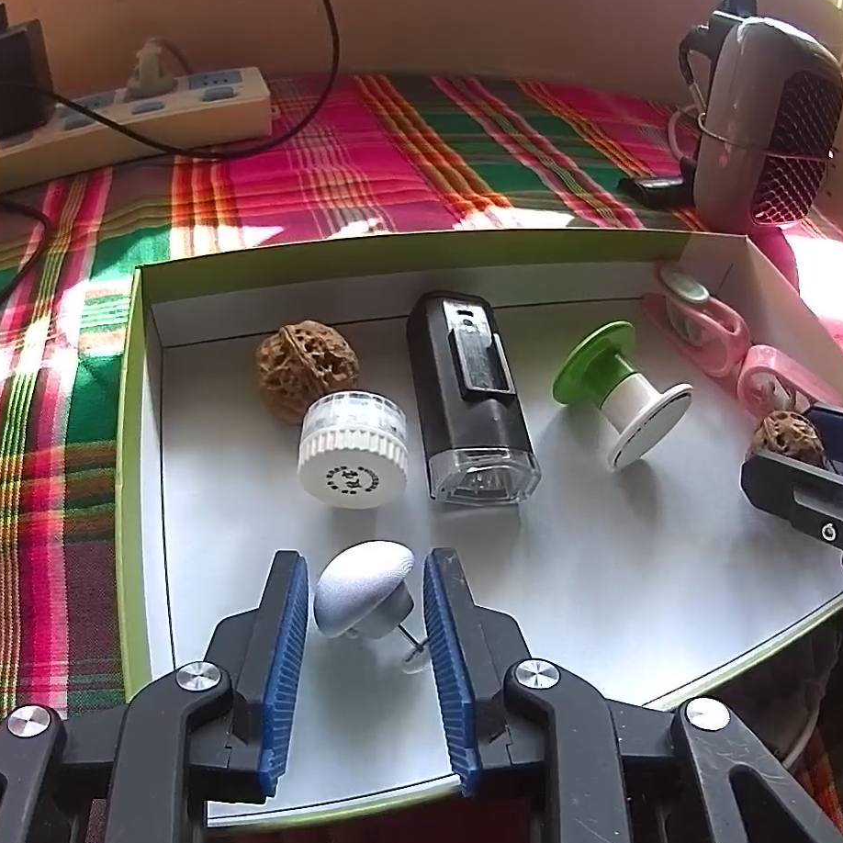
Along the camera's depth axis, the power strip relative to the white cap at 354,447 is farther.
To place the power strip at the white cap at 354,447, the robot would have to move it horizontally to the right in the image.
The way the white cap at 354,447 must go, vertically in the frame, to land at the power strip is up.
